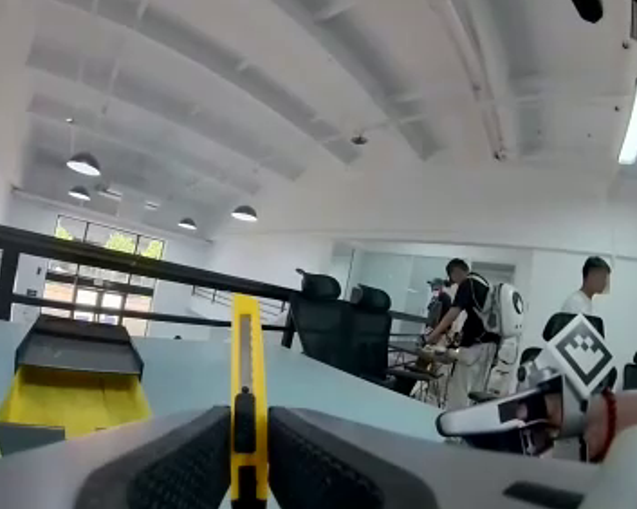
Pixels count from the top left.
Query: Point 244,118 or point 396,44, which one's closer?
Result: point 396,44
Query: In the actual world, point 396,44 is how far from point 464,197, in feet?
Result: about 8.6 feet
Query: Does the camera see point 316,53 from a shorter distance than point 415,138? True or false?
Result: true
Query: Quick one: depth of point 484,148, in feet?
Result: about 13.2 feet
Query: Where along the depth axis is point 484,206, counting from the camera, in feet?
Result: about 13.8 feet
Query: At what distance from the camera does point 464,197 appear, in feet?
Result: about 14.4 feet
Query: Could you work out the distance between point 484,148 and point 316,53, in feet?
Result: about 9.3 feet
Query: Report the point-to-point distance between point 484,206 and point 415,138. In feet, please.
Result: about 4.9 feet
